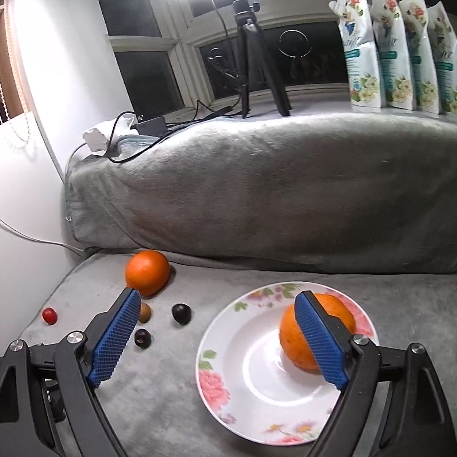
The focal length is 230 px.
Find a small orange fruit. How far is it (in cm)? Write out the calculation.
Location: (148, 269)
Opposite edges: (129, 260), (166, 283)
Apparent span = sqrt((166 - 129)^2 + (283 - 260)^2) = 44 px
Physical span ≈ 6.6 cm
Depth = focal length * physical span / apparent span = 230 * 6.6 / 44 = 34.5 cm
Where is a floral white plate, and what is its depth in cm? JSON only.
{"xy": [268, 401], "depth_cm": 16.6}
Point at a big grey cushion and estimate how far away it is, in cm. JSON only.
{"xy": [150, 399], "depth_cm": 19.6}
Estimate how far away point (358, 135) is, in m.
0.170
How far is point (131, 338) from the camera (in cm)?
27.8
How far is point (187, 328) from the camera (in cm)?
27.4
